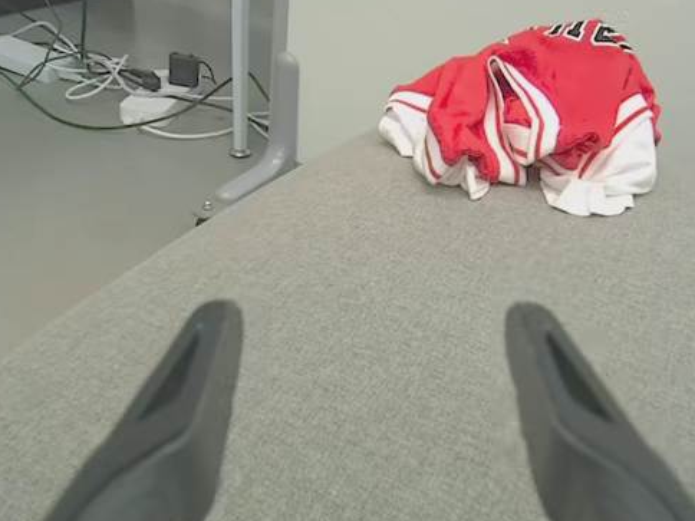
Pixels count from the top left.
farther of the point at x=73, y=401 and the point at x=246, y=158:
the point at x=246, y=158
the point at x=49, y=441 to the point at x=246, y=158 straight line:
105.1cm
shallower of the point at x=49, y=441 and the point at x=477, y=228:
the point at x=49, y=441
